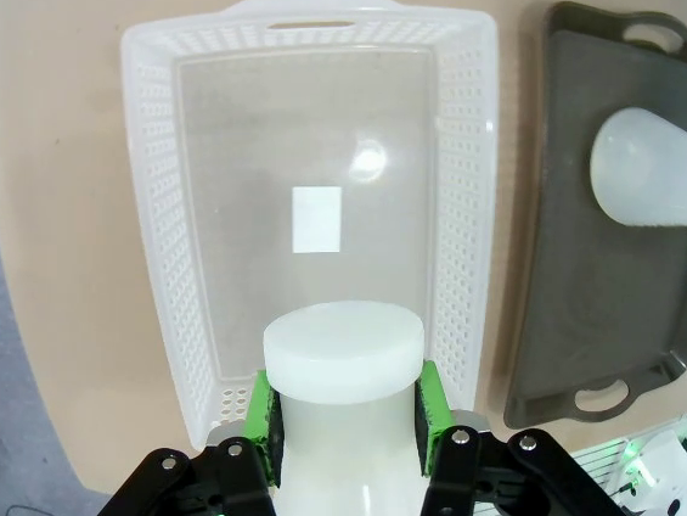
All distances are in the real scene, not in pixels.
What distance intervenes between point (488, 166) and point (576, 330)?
0.237 metres

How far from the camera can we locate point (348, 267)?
33.8cm

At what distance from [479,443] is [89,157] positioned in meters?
0.309

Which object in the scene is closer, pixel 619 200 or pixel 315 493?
pixel 315 493

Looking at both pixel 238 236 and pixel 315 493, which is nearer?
pixel 315 493

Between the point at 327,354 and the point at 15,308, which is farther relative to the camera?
the point at 15,308

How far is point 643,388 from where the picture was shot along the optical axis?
42.5 centimetres

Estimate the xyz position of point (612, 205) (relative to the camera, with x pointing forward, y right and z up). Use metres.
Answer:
(0.329, 0.230, 0.046)

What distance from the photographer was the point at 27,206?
0.930 ft

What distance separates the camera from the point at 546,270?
0.364 meters

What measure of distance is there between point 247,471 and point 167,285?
0.185m

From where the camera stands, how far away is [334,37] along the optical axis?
0.865 feet

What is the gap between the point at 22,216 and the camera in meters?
0.285

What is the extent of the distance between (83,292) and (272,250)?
16.1cm

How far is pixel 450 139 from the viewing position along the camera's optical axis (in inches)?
11.94

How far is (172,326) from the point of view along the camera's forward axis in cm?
26.0

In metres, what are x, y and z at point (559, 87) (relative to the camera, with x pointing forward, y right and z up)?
(0.314, 0.178, 0.140)

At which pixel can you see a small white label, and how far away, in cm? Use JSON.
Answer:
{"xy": [316, 222], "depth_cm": 32.4}
